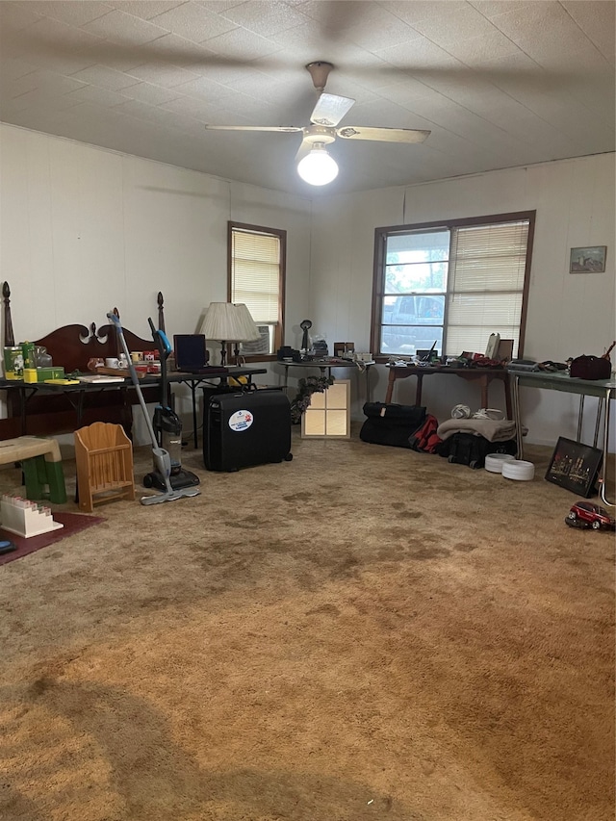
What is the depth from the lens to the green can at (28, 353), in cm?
433.6
